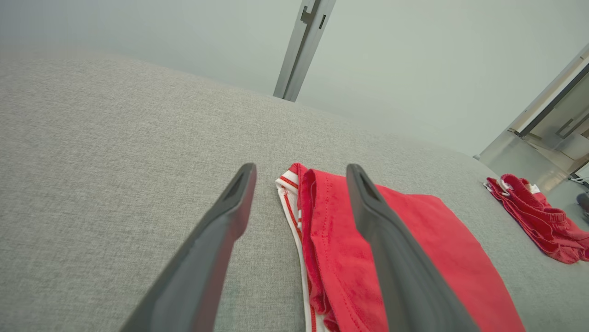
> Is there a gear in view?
No.
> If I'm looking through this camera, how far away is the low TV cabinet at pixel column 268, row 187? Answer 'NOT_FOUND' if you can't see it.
NOT_FOUND
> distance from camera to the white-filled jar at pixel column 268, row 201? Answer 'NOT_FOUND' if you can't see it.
NOT_FOUND
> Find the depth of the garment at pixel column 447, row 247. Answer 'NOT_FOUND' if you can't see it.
20.2 centimeters.
